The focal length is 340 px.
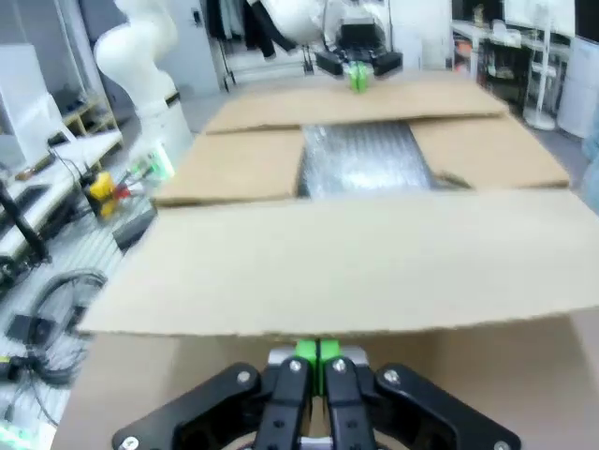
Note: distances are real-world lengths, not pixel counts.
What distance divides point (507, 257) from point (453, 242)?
0.112 ft

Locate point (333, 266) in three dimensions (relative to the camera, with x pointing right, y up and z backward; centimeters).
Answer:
(1.8, -1.8, -18.0)

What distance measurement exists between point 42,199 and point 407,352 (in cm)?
97.1

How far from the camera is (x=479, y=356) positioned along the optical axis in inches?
8.90

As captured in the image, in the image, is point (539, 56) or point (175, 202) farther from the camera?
point (539, 56)

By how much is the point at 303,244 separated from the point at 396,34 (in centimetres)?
385.5

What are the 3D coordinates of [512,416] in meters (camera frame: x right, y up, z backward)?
(0.154, -0.134, -0.182)

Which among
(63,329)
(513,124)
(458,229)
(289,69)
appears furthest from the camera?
(289,69)

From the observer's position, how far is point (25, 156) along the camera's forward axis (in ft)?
2.154

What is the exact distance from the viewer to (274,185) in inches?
10.10

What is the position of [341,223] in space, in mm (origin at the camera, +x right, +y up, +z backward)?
(26, 6, -210)

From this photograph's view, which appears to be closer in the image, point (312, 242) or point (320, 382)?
point (320, 382)

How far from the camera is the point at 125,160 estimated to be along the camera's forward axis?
0.956 metres

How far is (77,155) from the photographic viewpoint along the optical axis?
0.933 m

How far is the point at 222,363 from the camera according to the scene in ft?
0.846

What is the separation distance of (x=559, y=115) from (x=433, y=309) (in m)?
3.215

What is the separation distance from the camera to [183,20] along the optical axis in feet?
10.210

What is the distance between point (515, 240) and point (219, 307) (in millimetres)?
174

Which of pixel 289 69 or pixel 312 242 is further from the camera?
pixel 289 69

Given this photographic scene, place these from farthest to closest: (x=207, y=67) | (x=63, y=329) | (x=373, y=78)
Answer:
(x=207, y=67) > (x=63, y=329) > (x=373, y=78)

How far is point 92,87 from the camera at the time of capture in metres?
2.901

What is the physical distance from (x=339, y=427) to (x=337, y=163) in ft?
0.786

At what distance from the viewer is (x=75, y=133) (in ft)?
8.457
